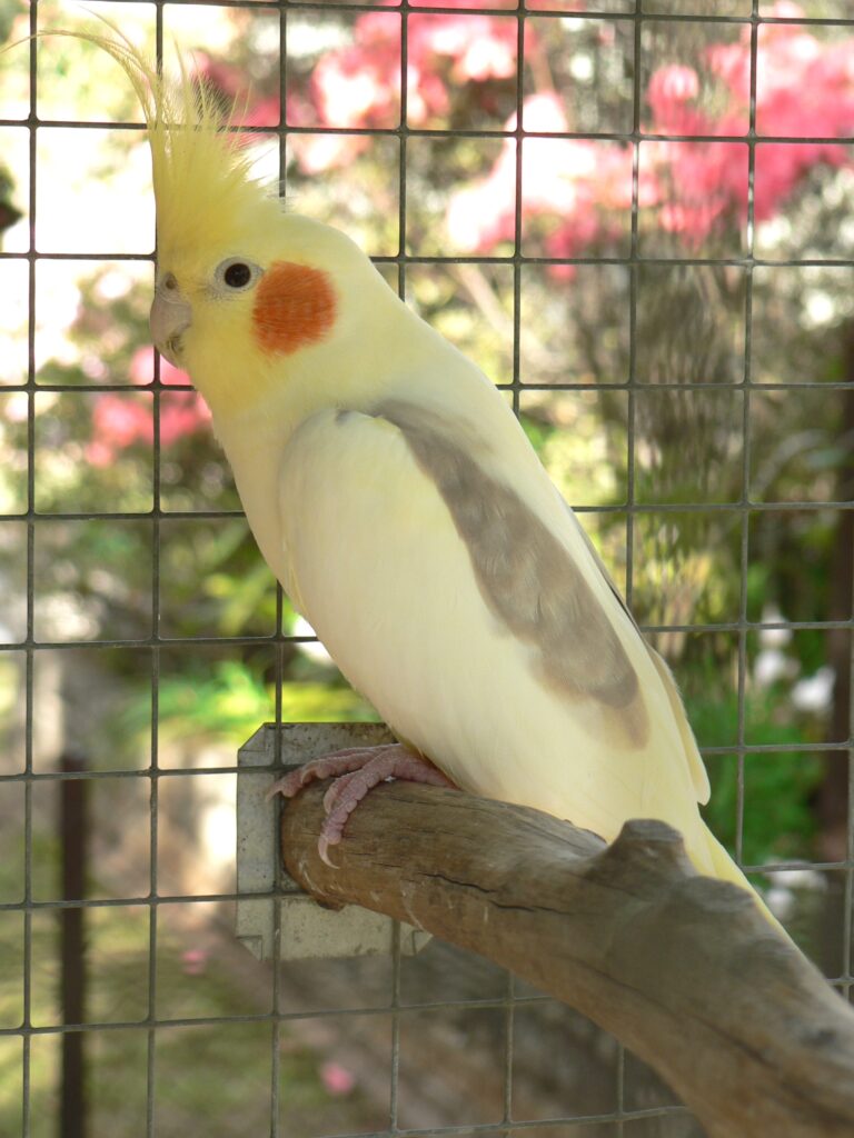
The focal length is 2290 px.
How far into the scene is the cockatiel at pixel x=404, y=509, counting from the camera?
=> 16.6 in
